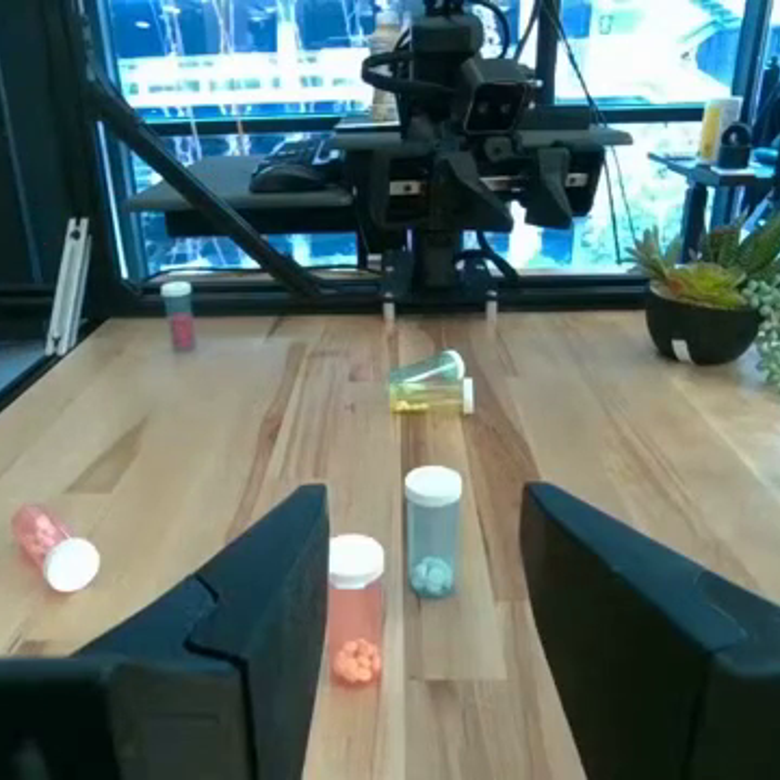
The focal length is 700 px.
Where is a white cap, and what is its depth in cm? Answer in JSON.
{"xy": [74, 560], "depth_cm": 35.6}
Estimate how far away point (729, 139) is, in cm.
249.9
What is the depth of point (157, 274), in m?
0.83
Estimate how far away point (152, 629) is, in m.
0.06
